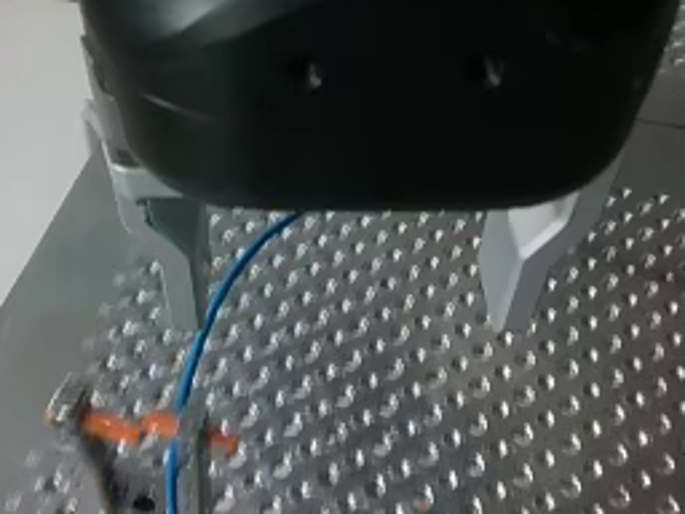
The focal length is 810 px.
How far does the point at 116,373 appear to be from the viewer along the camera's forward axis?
379mm

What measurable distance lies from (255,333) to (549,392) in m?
0.142

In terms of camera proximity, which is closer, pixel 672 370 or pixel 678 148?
pixel 672 370

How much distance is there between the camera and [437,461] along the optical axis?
0.360m

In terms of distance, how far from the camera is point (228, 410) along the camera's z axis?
1.210 ft

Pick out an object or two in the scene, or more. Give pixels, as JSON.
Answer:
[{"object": "clip", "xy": [140, 429]}]

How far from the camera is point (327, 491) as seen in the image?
1.136ft

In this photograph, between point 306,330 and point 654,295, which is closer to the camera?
point 306,330

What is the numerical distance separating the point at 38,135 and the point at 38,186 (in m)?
0.048

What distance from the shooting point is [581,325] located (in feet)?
1.364

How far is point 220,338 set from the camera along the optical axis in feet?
1.301

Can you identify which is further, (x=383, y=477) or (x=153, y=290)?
(x=153, y=290)

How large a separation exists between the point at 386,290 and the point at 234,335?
0.269ft

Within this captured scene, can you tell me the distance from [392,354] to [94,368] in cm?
14.3

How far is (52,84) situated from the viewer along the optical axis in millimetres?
537

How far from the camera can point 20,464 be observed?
34.1 cm

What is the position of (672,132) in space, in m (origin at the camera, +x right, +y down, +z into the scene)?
(0.203, -0.077, 0.521)

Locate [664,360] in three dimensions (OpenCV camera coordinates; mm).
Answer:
(155, 50, 405)
